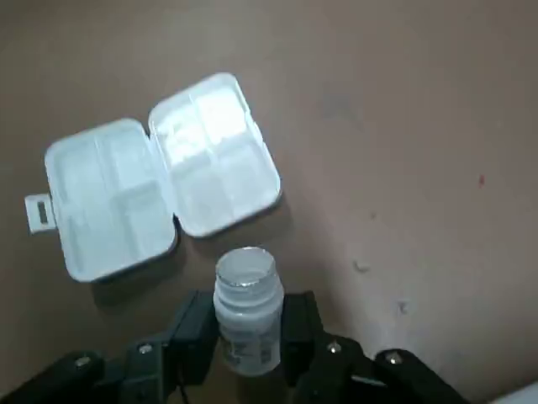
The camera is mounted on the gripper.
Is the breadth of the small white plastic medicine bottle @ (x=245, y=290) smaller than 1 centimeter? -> No
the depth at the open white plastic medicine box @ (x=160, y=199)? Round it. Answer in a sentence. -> It's about 23 centimeters away.
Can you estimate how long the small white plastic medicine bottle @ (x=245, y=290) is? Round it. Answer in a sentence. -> I'd say 6 centimeters.
